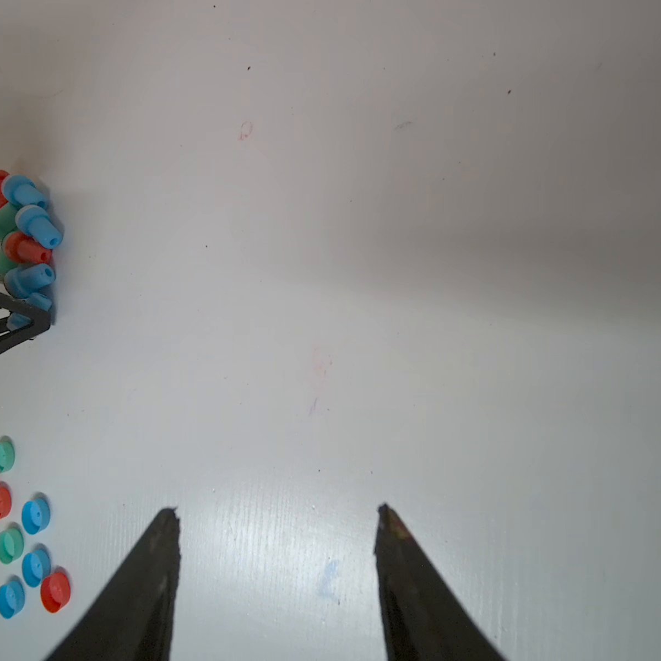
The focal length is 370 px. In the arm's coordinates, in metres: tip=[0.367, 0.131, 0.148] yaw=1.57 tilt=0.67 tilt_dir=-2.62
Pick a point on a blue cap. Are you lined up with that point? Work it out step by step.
Blue cap: at (12, 593)
Where the gripper would land if lowered straight down: (362, 439)
Error right in the image ≈ -0.306 m
Error up in the image ≈ -0.147 m
Image right, in the arm's axes = (cos(yaw), sin(yaw)) = (cos(1.57), sin(1.57)) = (0.001, 1.000)
Image up, in the arm's axes = (-sin(yaw), cos(yaw)) = (-1.000, 0.001)
Move = error right * image right + error up * image up = -0.306 * (0.001, 1.000) + (-0.147) * (-1.000, 0.001) = (0.147, -0.306) m
New position = tip + move = (0.367, 0.131) + (0.147, -0.306) = (0.514, -0.175) m
Distance to move = sqrt(0.147^2 + (-0.306)^2) = 0.339 m
Lined up (within 0.02 m)? 0.339 >= 0.02, so no
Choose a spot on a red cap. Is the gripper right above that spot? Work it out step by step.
Red cap: at (56, 584)
Where the gripper would land if lowered straight down: (362, 439)
Error right in the image ≈ -0.255 m
Error up in the image ≈ -0.130 m
Image right, in the arm's axes = (cos(yaw), sin(yaw)) = (cos(1.57), sin(1.57)) = (0.001, 1.000)
Image up, in the arm's axes = (-sin(yaw), cos(yaw)) = (-1.000, 0.001)
Move = error right * image right + error up * image up = -0.255 * (0.001, 1.000) + (-0.130) * (-1.000, 0.001) = (0.130, -0.255) m
New position = tip + move = (0.367, 0.131) + (0.130, -0.255) = (0.497, -0.124) m
Distance to move = sqrt(0.130^2 + (-0.255)^2) = 0.286 m
Lined up (within 0.02 m)? 0.286 >= 0.02, so no
